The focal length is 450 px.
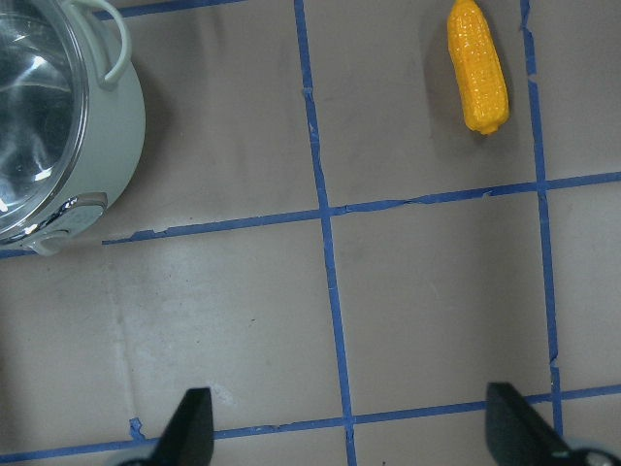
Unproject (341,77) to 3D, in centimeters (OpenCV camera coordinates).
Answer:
(2.6, -16.2, 47.5)

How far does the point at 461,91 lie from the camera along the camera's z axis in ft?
1.501

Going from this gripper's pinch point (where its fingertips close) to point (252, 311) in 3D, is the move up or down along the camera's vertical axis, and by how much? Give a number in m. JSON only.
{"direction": "down", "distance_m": 0.030}

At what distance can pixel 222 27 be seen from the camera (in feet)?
1.547

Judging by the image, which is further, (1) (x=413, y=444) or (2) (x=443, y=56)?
(1) (x=413, y=444)

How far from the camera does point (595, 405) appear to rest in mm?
504

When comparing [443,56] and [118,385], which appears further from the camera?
[118,385]

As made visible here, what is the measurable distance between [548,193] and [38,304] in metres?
0.576

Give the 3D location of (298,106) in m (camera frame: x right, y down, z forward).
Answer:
(-0.019, -0.132, 0.478)

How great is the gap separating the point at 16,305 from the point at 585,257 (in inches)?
24.99

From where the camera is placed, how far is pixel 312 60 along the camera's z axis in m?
0.474

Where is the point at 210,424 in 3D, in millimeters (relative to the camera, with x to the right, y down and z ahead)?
(-34, 62, 143)

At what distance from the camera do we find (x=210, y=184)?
0.487 meters

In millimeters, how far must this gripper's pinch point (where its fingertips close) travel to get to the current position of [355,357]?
354

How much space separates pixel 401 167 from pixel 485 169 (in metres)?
0.091

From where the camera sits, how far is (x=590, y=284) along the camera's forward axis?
1.613 ft

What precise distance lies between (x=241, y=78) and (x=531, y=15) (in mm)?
312

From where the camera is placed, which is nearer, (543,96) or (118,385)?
(543,96)

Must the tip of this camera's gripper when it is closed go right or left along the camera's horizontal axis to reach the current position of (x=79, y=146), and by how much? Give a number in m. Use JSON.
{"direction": "left", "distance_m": 0.199}

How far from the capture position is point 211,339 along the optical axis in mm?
503

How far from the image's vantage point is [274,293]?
497 millimetres

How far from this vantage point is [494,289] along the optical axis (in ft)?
1.619

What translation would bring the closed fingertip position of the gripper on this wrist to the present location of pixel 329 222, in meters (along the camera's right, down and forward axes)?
(0.003, -0.068, 0.330)

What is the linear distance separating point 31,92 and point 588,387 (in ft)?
2.171

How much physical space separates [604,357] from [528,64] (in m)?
0.334
